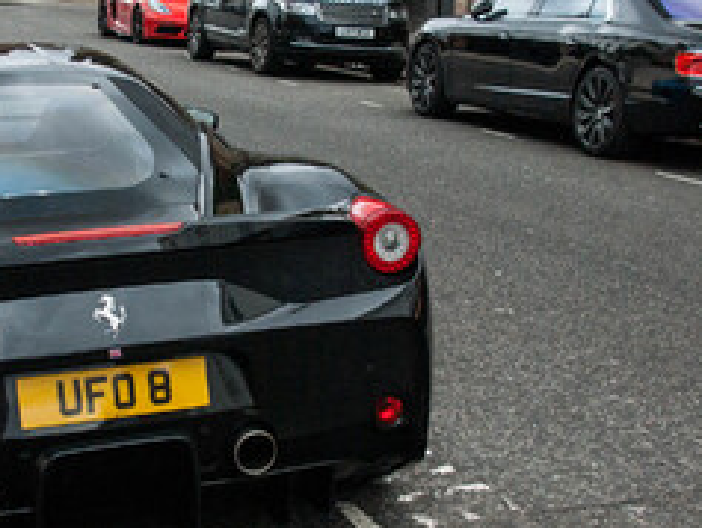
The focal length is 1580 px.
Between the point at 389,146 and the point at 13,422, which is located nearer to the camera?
the point at 13,422

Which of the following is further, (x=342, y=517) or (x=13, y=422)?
(x=342, y=517)

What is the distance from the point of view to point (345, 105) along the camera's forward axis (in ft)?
58.2

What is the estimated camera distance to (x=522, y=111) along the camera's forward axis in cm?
1479

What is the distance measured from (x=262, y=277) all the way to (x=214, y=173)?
653mm

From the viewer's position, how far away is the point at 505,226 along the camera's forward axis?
9837 millimetres

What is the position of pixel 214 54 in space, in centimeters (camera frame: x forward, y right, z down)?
(2571, -223, -342)

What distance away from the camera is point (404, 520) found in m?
4.65

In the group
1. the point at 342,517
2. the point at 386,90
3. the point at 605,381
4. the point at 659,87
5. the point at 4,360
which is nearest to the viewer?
the point at 4,360

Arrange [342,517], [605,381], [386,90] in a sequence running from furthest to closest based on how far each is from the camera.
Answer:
[386,90], [605,381], [342,517]

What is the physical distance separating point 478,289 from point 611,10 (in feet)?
21.6

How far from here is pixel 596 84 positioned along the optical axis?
13.7m

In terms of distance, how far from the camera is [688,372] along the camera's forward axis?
6.44 meters

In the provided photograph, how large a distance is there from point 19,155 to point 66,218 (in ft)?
1.68

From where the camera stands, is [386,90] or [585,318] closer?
[585,318]

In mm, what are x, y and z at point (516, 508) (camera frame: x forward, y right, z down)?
(4766, 487, 722)

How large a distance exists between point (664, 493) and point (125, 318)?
6.45ft

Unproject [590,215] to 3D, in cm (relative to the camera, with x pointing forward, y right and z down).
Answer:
(1045, 155, -32)

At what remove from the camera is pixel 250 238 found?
399 centimetres

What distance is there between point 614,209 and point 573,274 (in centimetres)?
246

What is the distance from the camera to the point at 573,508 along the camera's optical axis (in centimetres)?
478

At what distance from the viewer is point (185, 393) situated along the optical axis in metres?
3.85

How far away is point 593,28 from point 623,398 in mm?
8350
